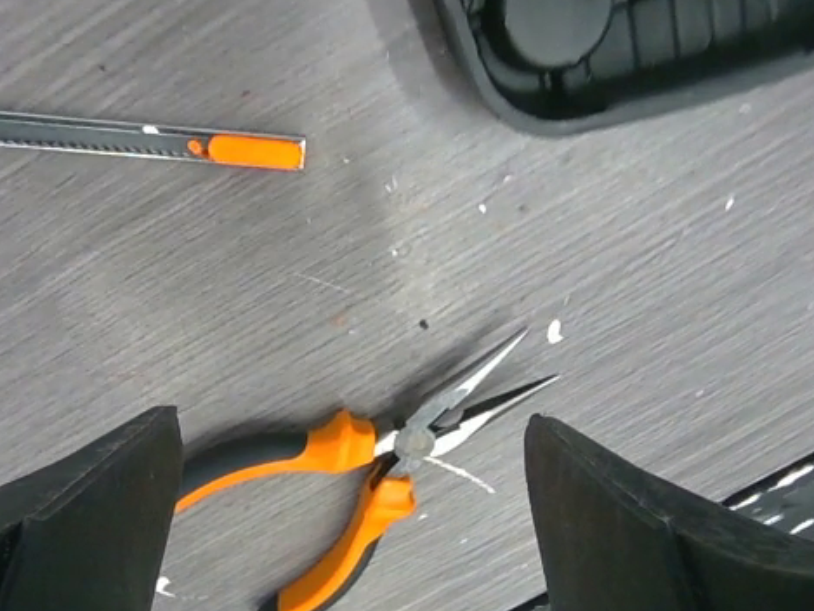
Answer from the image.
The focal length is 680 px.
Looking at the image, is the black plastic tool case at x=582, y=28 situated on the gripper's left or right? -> Right.
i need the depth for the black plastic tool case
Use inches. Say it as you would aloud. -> Eight inches.
